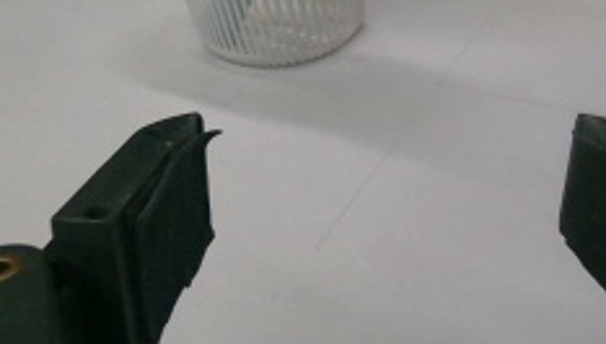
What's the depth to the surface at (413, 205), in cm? 27
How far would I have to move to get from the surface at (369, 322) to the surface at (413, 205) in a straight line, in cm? 6
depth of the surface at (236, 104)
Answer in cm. 36
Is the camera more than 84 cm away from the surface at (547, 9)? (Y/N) N
